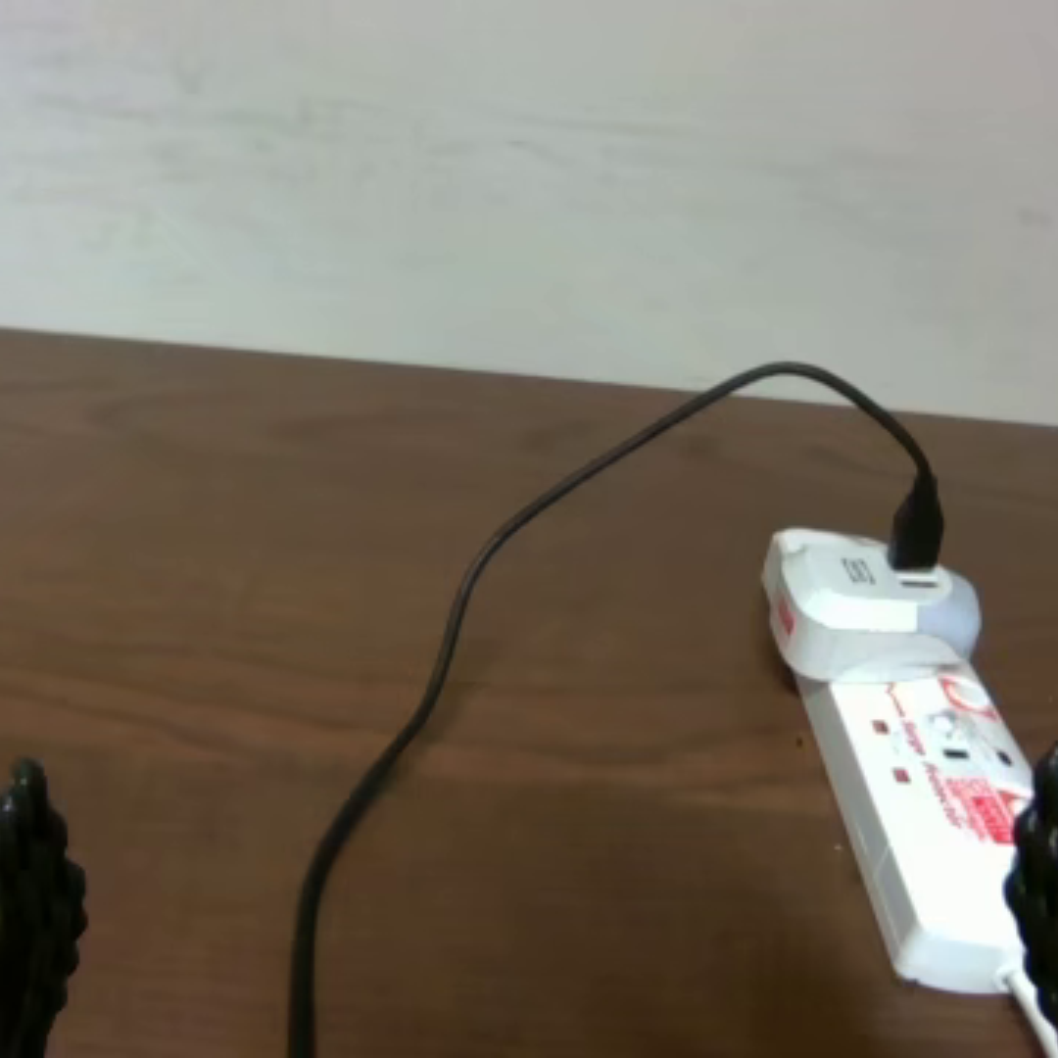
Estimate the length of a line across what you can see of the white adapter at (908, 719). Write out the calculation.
Real span ~ 15.4 cm
Edge pixels: (848, 538), (1000, 992)
Span in pixels = sqrt((1000 - 848)**2 + (992 - 538)**2) = 479 px
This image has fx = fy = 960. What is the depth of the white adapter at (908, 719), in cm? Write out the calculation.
Distance from the camera = focal length * real span / span in pixels = 960 * 15.4 / 479 = 30.9 cm
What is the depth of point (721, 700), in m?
0.36
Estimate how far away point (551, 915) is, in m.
0.27
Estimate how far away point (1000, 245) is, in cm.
57.3
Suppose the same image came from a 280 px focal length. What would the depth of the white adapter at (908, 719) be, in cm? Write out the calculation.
Distance from the camera = focal length * real span / span in pixels = 280 * 15.4 / 479 = 9.0 cm
